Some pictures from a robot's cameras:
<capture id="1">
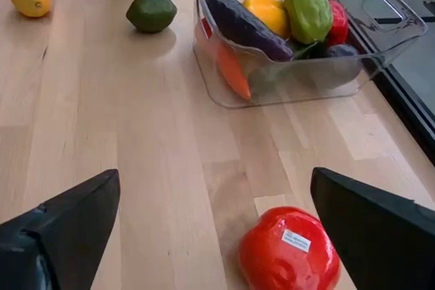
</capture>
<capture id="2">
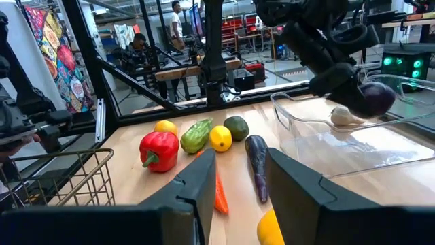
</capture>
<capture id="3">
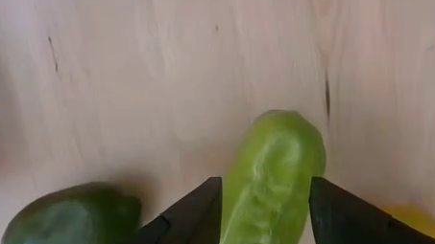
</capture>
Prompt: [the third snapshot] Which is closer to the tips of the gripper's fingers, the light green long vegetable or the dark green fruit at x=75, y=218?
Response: The light green long vegetable.

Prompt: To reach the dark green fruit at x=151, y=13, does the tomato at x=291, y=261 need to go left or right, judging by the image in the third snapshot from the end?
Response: Left.

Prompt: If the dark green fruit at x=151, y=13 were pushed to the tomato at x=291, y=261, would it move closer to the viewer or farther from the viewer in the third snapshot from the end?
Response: Closer.

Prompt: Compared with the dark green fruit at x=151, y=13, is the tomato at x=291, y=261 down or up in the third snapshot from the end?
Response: Down.

